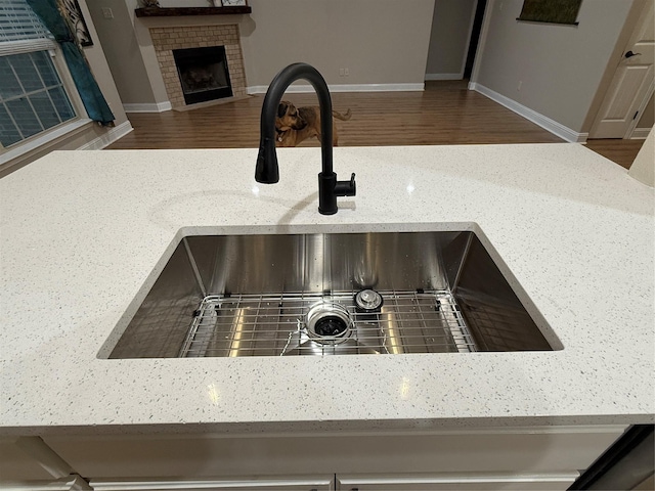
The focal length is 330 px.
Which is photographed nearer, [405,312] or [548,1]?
[405,312]

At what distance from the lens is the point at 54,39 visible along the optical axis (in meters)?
3.07

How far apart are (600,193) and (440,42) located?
22.7 ft

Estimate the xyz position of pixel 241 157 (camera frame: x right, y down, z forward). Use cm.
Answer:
(-28, -28, 108)

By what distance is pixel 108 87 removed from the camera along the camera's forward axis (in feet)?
12.5

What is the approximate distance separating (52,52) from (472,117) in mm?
4598

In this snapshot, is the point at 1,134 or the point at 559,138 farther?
the point at 559,138

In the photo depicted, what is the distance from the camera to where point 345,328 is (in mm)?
803

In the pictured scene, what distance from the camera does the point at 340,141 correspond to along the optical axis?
141 inches

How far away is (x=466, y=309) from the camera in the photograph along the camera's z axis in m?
0.81

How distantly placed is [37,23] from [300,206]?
149 inches

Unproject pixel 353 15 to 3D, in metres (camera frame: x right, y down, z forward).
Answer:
(0.39, -3.42, 4.98)

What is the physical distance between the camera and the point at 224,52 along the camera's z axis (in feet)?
16.5

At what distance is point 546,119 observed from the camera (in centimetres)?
386

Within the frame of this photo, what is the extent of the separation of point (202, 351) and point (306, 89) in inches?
216

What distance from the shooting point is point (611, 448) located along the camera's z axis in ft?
1.63

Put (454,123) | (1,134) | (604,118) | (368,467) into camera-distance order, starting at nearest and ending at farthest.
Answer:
(368,467), (1,134), (604,118), (454,123)

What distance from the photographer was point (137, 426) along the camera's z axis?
0.40 metres

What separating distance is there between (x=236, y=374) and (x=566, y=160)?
1089mm

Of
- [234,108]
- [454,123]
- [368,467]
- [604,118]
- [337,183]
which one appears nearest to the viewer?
[368,467]

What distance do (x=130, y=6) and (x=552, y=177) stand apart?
17.0 feet

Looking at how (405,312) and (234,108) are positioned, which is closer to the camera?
(405,312)

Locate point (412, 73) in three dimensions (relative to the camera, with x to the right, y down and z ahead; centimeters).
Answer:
(140, -283, 548)
